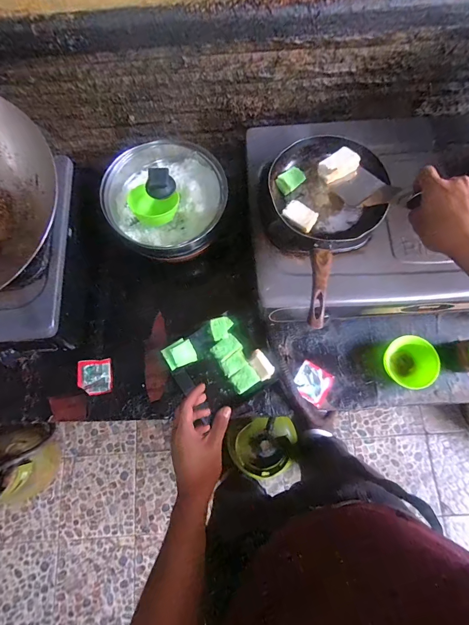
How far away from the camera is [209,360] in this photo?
0.727 m

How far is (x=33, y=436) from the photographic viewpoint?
1.169m

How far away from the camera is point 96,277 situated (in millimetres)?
750

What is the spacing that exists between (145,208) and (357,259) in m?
0.483

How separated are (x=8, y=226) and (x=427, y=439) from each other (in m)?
1.527

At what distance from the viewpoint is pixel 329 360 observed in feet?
2.415

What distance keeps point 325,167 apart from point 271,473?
0.921 m

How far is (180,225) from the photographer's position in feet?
2.453

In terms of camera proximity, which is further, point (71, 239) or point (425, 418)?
point (425, 418)

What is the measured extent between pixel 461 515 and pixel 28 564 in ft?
5.412

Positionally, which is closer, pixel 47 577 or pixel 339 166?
pixel 339 166

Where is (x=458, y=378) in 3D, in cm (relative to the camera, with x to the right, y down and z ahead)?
(50.5, 14.9, 72.4)

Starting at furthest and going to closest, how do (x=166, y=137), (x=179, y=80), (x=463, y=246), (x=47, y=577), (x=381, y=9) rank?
(x=47, y=577)
(x=166, y=137)
(x=179, y=80)
(x=381, y=9)
(x=463, y=246)

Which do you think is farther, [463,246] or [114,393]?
[114,393]

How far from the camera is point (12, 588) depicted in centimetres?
120.1

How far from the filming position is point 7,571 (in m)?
1.202

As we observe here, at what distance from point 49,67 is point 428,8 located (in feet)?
2.321

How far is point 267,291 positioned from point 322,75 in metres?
0.467

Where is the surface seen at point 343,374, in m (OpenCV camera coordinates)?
(0.249, 0.142, 0.729)

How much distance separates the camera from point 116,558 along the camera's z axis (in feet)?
3.990

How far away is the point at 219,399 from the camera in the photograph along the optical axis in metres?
0.724

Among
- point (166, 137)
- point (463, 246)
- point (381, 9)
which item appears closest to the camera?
point (463, 246)

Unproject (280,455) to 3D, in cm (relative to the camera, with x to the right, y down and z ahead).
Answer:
(15.4, 47.6, 106.8)
